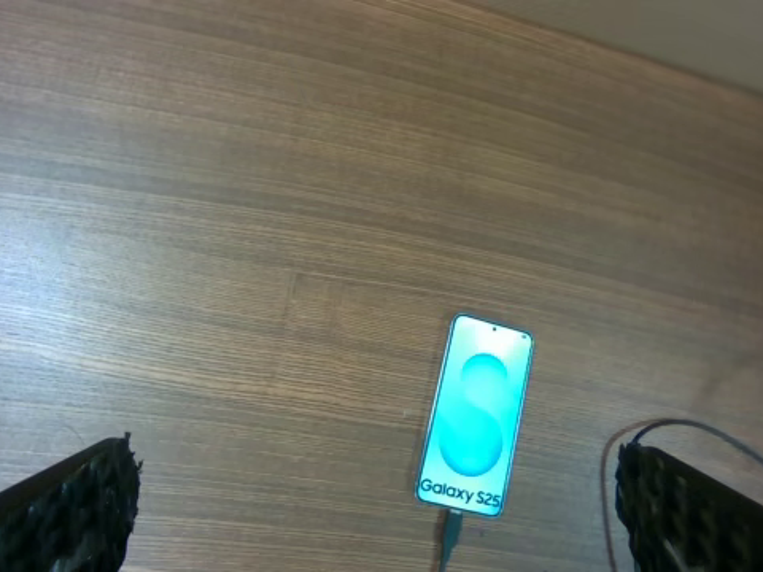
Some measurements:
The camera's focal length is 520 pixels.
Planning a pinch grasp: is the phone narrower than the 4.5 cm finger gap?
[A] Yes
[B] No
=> B
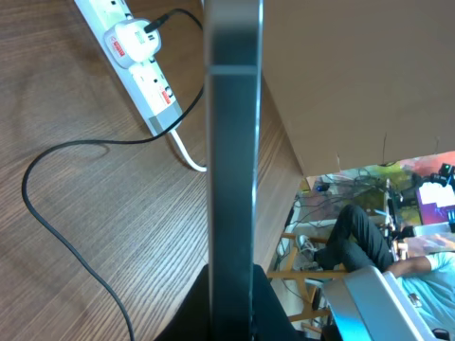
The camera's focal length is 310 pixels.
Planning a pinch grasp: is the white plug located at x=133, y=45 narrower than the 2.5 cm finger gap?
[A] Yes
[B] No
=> B
